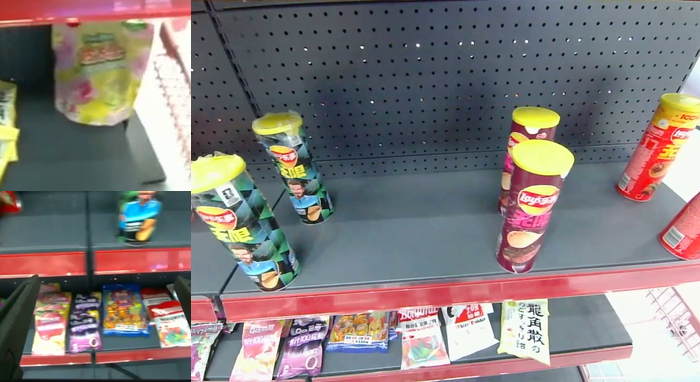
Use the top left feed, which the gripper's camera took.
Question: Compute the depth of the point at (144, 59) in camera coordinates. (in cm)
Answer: 70.7 cm

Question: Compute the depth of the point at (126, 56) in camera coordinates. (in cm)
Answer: 69.9 cm

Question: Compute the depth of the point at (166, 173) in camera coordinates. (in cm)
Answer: 138.0 cm

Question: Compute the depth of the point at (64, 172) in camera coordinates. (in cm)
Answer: 67.4 cm

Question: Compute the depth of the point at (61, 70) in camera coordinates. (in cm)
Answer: 71.5 cm

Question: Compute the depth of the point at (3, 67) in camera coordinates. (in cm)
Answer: 76.6 cm

